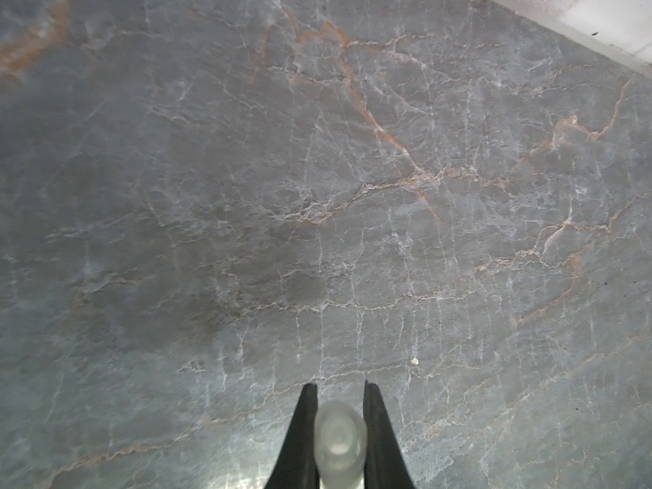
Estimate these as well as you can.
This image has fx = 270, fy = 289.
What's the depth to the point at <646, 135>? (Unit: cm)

About 20.8 cm

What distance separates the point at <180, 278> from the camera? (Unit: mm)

About 112 mm

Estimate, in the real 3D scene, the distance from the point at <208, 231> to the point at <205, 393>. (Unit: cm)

About 6.2 cm

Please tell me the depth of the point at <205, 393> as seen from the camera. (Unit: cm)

About 11.5 cm

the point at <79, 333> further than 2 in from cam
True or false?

True

